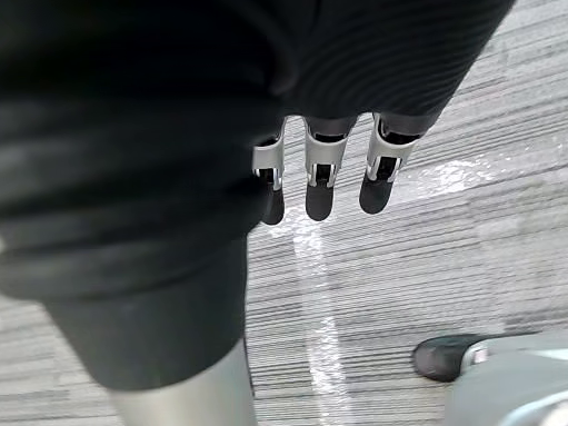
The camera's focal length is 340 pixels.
The z-distance from the camera to point <247, 378> is 0.074 m.
Of point <181, 209> and point <415, 62>, the shallower in depth is point <181, 209>.
Point <175, 374> lies at roughly 0.060 m from the camera.
Relative to the camera, point <488, 219> sits at a depth of 0.526 m.
The depth of point <534, 65> is 0.572 m.
